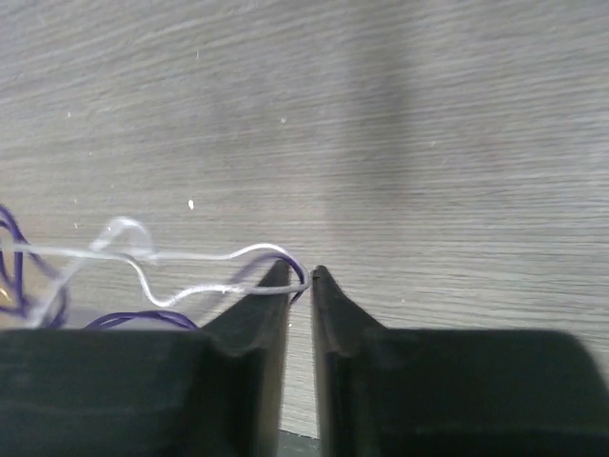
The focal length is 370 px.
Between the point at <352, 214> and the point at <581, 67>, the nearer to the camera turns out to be the point at <581, 67>.
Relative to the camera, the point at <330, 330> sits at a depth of 8 centimetres.
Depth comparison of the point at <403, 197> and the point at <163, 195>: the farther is the point at <163, 195>.
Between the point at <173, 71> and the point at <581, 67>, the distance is 18 centimetres.
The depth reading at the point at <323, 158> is 18 centimetres.
